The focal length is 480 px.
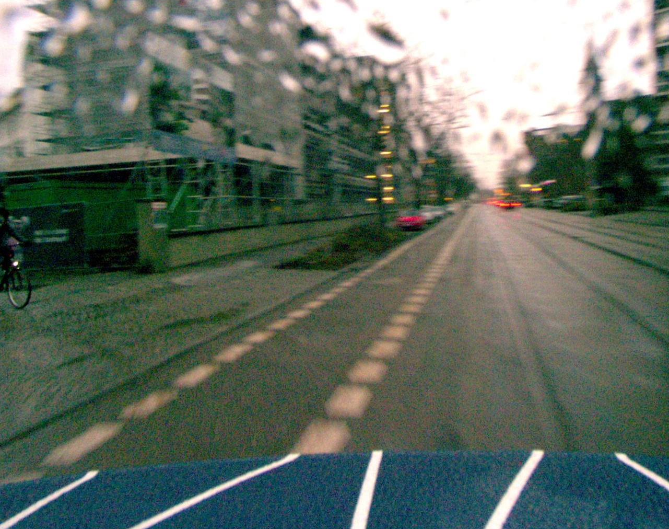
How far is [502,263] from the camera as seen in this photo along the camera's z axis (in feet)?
38.5

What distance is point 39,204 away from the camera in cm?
1584

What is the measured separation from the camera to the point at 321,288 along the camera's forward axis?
35.9 ft

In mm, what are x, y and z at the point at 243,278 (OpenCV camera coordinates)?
(-2290, 316, 12681)

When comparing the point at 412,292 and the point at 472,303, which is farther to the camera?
the point at 412,292

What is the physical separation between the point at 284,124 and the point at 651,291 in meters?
36.1

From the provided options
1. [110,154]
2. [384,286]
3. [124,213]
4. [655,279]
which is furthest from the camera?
[110,154]

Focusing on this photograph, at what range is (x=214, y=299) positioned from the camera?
1005cm

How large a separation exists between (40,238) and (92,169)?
862 inches

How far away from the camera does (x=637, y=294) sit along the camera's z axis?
7.32 m

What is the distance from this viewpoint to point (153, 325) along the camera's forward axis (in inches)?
326

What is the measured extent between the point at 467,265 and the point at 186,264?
320 inches

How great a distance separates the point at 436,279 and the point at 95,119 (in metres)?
33.6

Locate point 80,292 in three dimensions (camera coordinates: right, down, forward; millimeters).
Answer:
(-5618, 572, 11396)

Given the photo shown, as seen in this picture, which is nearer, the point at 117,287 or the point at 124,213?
the point at 117,287

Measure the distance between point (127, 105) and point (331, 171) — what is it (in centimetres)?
2550

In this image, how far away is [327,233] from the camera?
27.1 m

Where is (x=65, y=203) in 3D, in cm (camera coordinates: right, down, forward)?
(-844, -199, 1585)

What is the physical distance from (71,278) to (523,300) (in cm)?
1207

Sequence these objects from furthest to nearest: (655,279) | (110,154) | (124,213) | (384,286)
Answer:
(110,154), (124,213), (384,286), (655,279)

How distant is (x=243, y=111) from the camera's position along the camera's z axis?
108ft

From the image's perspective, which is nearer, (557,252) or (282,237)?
(557,252)

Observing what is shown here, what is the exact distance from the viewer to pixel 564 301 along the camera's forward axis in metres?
7.14
